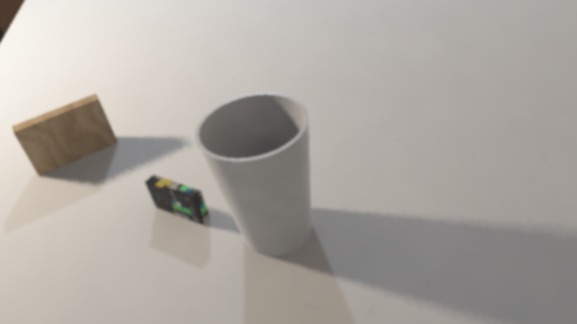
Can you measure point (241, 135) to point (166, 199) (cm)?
roughly 10.5 centimeters

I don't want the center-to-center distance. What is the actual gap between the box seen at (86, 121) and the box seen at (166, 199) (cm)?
roughly 12.9 centimeters

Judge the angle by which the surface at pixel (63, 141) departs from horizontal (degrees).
roughly 90°

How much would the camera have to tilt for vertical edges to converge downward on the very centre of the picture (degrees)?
roughly 51°

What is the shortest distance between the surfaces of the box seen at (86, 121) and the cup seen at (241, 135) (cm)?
roughly 20.8 centimeters

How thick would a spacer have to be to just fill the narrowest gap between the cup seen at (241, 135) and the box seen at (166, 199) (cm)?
roughly 3.4 centimeters

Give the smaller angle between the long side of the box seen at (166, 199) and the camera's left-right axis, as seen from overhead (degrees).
roughly 32°

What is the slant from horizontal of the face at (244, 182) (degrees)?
roughly 83°

